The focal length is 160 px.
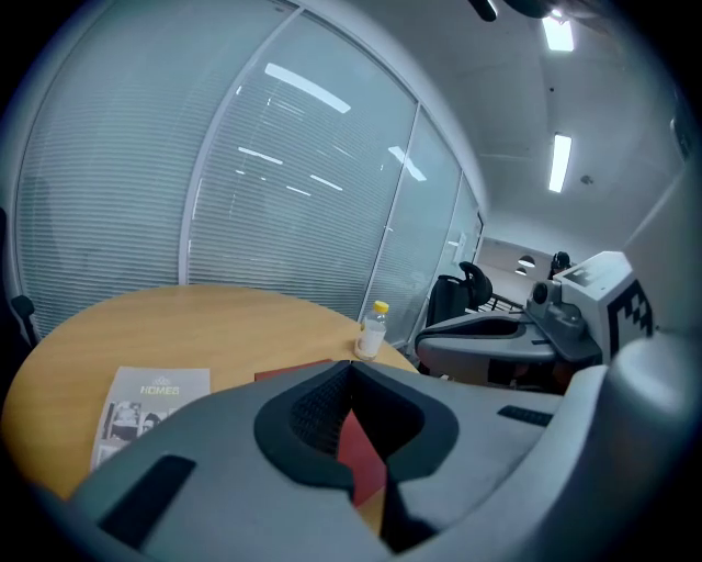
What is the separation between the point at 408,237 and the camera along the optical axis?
134.7 cm

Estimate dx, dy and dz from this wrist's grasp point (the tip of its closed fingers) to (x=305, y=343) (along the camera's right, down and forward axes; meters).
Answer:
(-0.136, 0.124, 0.341)

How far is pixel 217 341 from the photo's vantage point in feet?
1.087

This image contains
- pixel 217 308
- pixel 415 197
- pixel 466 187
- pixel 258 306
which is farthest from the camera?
pixel 466 187

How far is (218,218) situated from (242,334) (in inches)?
19.80

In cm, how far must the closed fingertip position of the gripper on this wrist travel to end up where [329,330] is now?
46.7

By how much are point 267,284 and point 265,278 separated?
3.5 cm

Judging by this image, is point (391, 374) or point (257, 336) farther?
point (257, 336)

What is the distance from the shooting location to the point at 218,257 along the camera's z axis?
23.85 inches

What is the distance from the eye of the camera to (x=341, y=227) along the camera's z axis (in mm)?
934

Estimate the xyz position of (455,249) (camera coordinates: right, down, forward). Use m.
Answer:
(1.527, -0.459, 2.142)

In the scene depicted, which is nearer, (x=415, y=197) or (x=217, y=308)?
(x=217, y=308)

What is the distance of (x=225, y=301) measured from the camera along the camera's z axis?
1.708 feet

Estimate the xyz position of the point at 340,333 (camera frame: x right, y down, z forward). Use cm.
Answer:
(-3.3, 18.0, 56.1)

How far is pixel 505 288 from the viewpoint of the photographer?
306.9 centimetres

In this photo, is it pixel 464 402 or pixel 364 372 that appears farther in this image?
pixel 364 372

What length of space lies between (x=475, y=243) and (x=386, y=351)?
3.449 metres

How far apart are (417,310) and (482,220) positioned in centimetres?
255.1

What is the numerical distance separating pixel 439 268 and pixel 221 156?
2.240 m

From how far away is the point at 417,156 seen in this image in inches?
43.70

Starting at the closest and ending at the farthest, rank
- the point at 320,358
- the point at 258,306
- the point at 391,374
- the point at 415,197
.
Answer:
the point at 391,374
the point at 320,358
the point at 258,306
the point at 415,197

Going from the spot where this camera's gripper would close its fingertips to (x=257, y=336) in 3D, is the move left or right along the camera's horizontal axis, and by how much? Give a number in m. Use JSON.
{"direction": "left", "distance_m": 0.264}

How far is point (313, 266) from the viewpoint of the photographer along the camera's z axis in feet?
2.974

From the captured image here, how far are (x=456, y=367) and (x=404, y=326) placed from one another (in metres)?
1.894

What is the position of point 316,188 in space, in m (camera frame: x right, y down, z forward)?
(-0.170, -0.473, 0.768)

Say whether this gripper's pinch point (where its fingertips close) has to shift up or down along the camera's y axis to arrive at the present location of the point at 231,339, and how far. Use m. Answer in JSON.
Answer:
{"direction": "down", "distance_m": 0.096}

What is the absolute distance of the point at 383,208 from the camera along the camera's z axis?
107.5 cm
